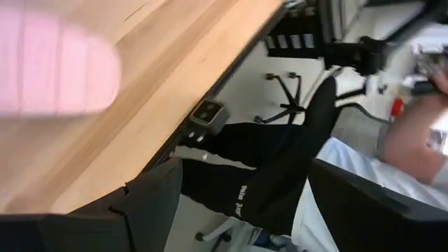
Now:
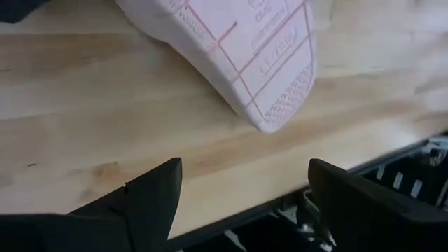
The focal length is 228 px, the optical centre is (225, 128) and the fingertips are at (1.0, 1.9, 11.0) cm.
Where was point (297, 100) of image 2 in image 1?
[109, 70]
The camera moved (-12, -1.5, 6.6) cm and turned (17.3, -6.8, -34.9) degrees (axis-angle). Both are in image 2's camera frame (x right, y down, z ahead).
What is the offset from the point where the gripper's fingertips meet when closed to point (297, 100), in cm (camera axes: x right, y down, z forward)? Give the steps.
Same point in image 1: (109, 70)
Lens distortion: small
Without the rotation = (109, 70) rotated by (-17.3, 6.8, 34.9) degrees = (175, 95)
Parallax in x = 175 - 297 = -122 px
Pixels from centre = 175 - 225 = -50 px
Depth = (focal length * move right - pixels from centre * move ahead) / parallax = (228 * (-12) - (-50) * 6.6) / (-122) = (-2736 - (-330)) / (-122) = -2406 / (-122) = 19.7 cm
Right of the camera = (x - centre x) * depth / focal length = (297 - 225) * 19.7 / 228 = 6.2 cm
Down from the camera = (y - centre y) * depth / focal length = (100 - 128) * 19.7 / 228 = -2.4 cm
From the fingertips = (right, down, depth) - fingertips = (6.2, -2.4, 19.7) - (1.0, 1.9, 11.0) = (5.2, -4.3, 8.7) cm
Would closing now pinch that exact spot? no
